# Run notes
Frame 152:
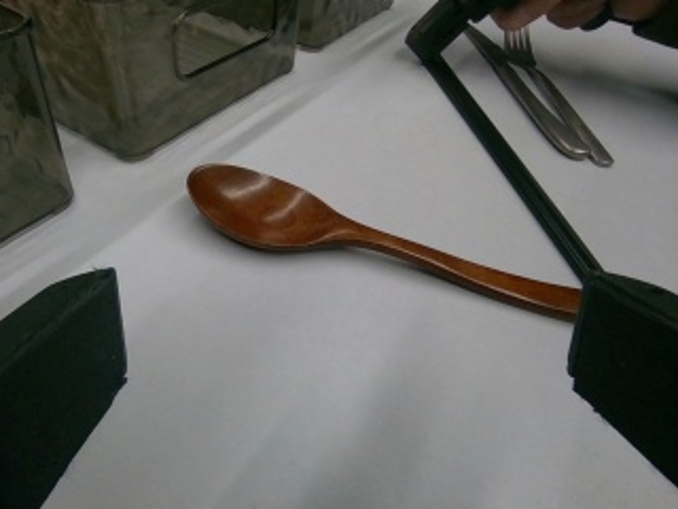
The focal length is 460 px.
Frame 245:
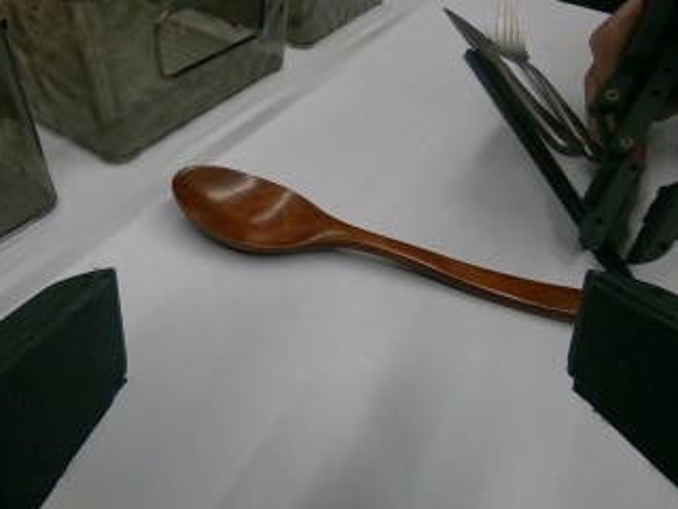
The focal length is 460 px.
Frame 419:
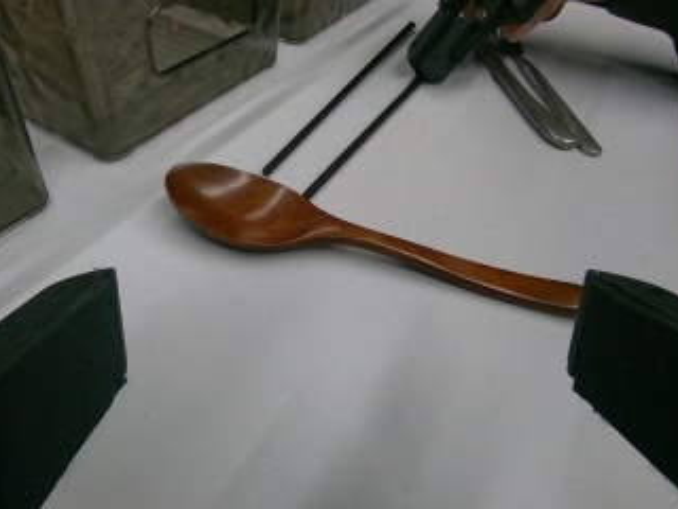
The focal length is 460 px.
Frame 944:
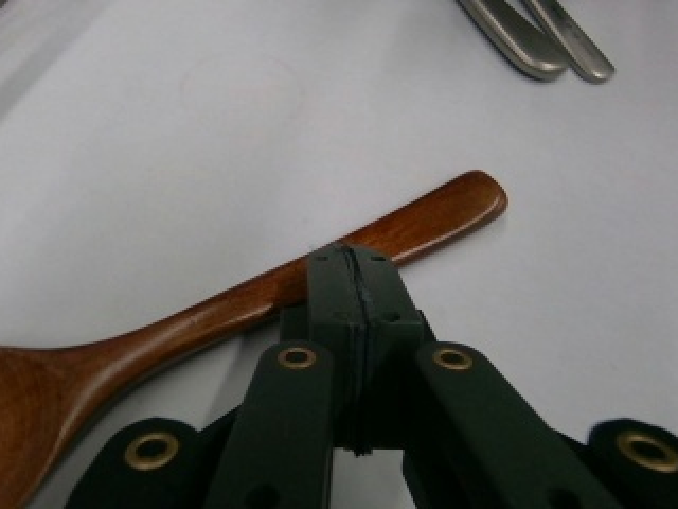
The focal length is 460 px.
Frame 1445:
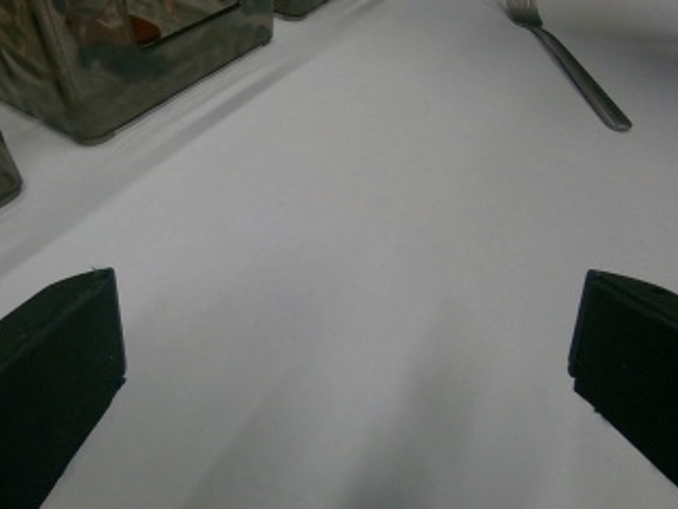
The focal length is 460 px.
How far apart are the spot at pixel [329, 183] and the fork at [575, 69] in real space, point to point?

20 centimetres.

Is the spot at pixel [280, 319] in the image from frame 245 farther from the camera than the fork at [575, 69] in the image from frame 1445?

No.

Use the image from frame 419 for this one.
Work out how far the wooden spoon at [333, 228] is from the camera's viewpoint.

20 centimetres.

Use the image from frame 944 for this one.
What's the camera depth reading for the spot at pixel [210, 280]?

11 centimetres.

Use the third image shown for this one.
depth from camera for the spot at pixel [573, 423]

17 centimetres.

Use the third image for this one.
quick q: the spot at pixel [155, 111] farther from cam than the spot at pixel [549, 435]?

Yes.

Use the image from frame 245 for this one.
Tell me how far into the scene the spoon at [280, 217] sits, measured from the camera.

20 centimetres.

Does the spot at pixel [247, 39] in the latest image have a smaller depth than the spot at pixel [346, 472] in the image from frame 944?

No.

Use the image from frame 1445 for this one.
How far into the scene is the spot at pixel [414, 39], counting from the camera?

32 centimetres.

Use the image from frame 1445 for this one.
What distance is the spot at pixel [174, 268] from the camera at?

17 centimetres.

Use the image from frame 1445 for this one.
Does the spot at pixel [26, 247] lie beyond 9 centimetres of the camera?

Yes.

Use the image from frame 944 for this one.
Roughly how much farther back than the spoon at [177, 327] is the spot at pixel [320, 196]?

3 centimetres.

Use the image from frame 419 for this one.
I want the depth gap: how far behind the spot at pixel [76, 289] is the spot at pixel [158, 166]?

15 centimetres.

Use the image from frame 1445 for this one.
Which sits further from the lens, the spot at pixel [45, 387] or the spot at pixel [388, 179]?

The spot at pixel [388, 179].

